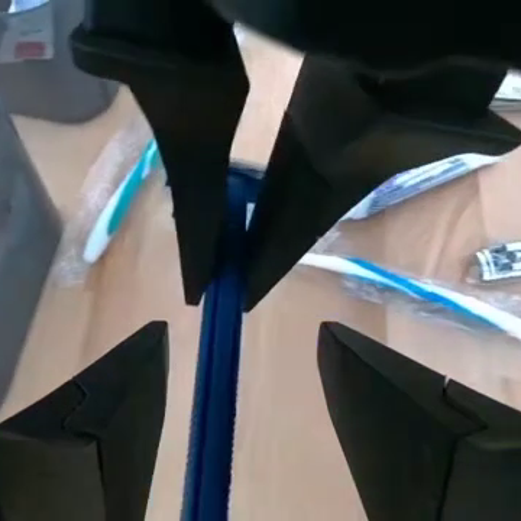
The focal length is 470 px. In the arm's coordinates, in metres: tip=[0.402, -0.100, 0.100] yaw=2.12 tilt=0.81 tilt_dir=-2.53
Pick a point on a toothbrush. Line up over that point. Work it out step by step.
Toothbrush: pixel (468, 306)
Spot straight below the gripper: (246, 351)
Error right in the image ≈ 0.097 m
Error up in the image ≈ 0.042 m
Image right, in the arm's axes = (cos(yaw), sin(yaw)) = (cos(2.12), sin(2.12)) = (-0.522, 0.853)
Image up, in the arm's axes = (-sin(yaw), cos(yaw)) = (-0.853, -0.522)
Move = error right · image right + error up · image up = 0.097 · (-0.522, 0.853) + 0.042 · (-0.853, -0.522) = (-0.086, 0.061) m
New position = tip + move = (0.402, -0.100) + (-0.086, 0.061) = (0.316, -0.039) m
Length of the move = √((-0.086)² + 0.061²) = 0.105 m
Lined up to begin with (within 0.02 m)? 0.105 ≥ 0.02, so no
